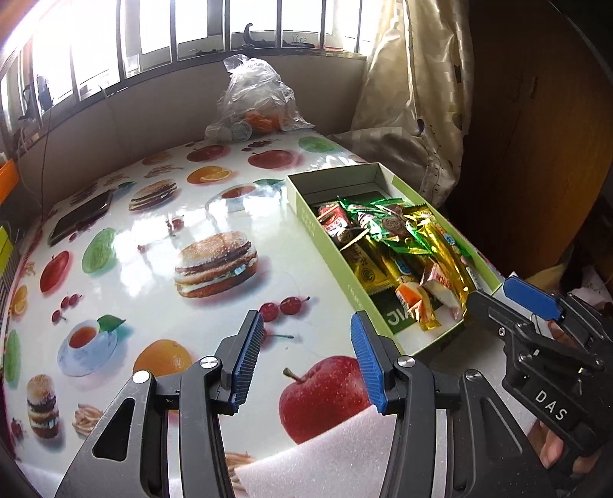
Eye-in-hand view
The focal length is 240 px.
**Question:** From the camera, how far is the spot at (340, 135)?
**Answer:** Approximately 66.0 cm.

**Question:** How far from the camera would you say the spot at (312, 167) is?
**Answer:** Approximately 37.5 cm.

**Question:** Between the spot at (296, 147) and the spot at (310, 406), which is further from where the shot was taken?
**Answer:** The spot at (296, 147).

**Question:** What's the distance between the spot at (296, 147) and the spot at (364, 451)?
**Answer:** Approximately 47.6 cm.

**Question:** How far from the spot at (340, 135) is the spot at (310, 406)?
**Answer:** Approximately 71.6 cm.

